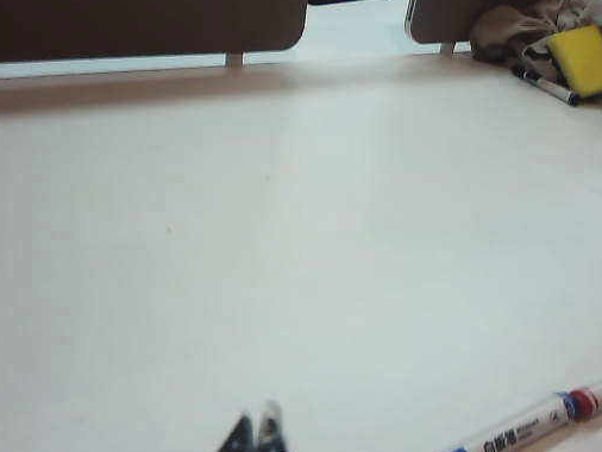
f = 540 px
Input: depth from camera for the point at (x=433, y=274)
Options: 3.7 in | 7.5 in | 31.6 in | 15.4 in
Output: 15.4 in
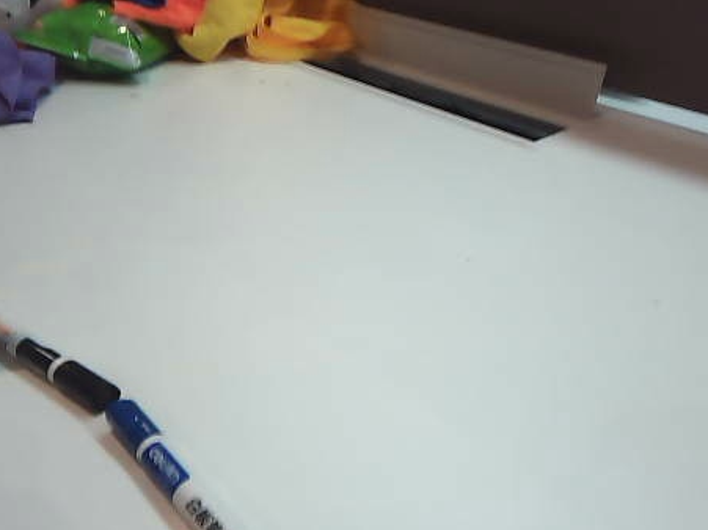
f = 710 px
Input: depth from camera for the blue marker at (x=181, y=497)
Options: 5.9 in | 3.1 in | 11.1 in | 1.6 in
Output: 11.1 in
